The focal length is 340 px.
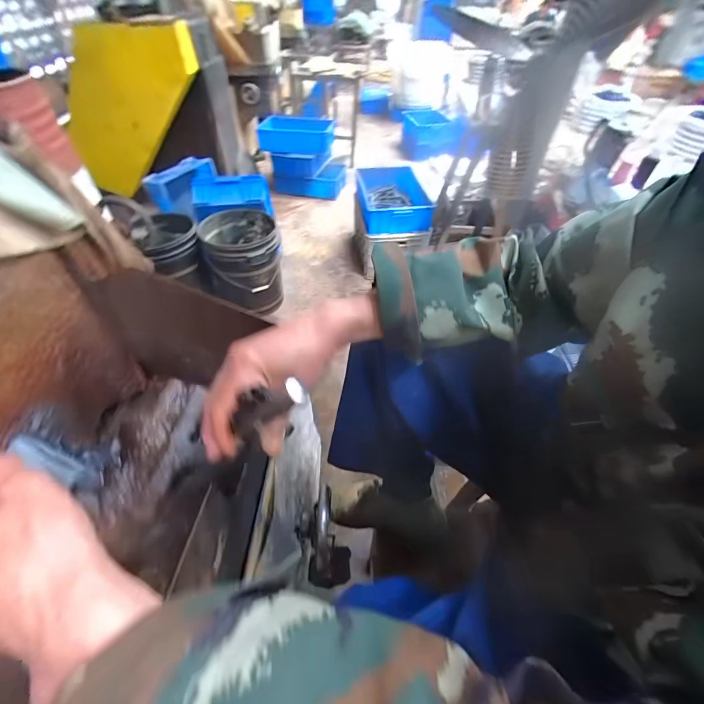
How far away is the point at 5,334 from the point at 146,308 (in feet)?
0.476

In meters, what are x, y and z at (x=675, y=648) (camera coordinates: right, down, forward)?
(0.157, 0.144, 0.168)

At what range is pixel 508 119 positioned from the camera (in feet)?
5.032

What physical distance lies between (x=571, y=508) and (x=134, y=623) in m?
0.330

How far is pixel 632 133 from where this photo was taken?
5.983 feet

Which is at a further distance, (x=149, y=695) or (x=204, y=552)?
(x=204, y=552)

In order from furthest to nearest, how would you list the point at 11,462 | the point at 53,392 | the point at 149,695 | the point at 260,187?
the point at 260,187, the point at 53,392, the point at 11,462, the point at 149,695

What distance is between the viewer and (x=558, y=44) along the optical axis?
0.921 meters

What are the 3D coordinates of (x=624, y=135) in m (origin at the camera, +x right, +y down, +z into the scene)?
(1.448, -1.149, 1.830)

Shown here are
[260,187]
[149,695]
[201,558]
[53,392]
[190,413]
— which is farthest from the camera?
[260,187]

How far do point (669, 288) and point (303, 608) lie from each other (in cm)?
28.3

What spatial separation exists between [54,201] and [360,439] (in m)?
0.559

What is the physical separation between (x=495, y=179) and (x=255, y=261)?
1529mm

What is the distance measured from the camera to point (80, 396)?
0.531 metres

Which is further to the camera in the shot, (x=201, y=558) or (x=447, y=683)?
(x=201, y=558)

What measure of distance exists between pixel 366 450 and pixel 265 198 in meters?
1.594

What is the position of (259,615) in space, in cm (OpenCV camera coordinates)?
(-4.6, 13.2, 17.2)

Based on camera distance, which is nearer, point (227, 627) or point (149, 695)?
point (149, 695)

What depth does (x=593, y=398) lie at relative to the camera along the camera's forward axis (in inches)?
10.24

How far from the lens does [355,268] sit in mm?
2129

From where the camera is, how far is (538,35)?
0.904 m

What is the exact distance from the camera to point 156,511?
12.38 inches

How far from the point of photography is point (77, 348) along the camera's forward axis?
497 millimetres
